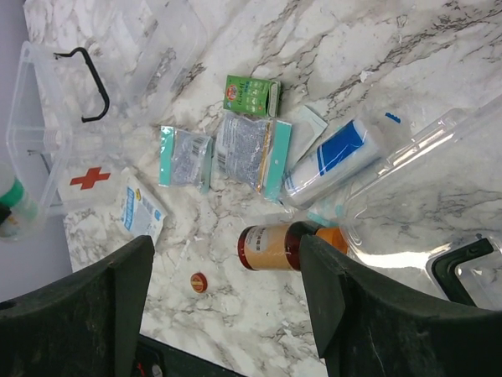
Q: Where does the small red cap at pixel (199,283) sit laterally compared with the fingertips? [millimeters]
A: 46 to the left
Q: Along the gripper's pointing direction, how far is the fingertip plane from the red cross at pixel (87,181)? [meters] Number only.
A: 0.236
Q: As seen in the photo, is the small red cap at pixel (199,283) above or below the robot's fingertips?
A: below
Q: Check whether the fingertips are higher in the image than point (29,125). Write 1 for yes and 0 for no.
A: 0
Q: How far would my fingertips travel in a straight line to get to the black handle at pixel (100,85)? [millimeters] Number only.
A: 351
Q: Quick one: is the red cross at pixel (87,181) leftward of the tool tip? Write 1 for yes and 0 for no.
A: 1
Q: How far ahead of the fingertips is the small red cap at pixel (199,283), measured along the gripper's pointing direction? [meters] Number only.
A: 0.112
